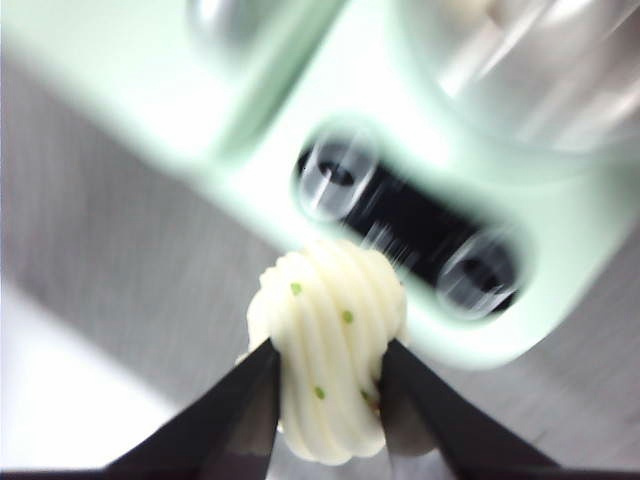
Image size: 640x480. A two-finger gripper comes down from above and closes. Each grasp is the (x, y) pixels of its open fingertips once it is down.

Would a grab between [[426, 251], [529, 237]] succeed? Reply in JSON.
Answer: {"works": true}

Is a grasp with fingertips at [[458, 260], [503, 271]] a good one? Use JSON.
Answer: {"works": false, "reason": "too_narrow"}

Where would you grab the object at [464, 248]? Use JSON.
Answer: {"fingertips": [[425, 249], [537, 283]]}

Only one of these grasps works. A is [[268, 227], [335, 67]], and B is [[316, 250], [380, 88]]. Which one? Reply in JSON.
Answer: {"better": "B", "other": "slips"}

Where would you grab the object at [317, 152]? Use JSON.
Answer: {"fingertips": [[289, 152], [392, 188]]}

